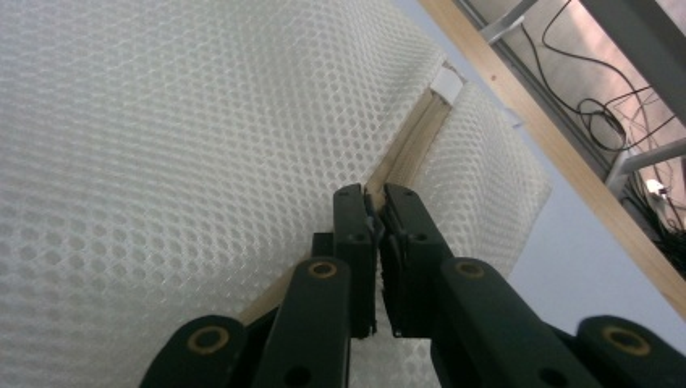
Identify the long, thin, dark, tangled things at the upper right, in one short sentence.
They are cables lying on the floor.
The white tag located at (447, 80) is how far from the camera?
about 0.155 metres
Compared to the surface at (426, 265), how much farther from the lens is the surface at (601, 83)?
about 1.413 metres
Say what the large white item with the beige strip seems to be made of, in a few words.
Mesh fabric
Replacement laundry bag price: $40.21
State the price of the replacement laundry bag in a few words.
$40.21
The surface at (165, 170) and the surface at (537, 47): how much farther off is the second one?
about 1.272 metres
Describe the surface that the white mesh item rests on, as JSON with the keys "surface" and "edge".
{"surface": "white tabletop", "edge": "light wood colour"}
